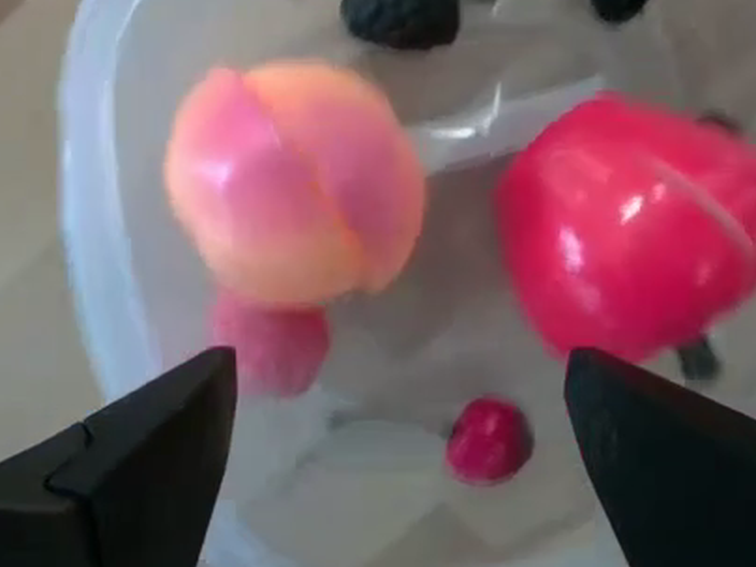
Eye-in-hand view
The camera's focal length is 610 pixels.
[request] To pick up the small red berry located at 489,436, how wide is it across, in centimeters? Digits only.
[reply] 2.2
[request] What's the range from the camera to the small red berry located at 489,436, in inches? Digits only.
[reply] 6.6
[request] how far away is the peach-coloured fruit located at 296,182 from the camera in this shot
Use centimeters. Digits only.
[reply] 10.9
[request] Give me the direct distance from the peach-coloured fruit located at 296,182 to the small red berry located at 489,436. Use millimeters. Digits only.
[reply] 96
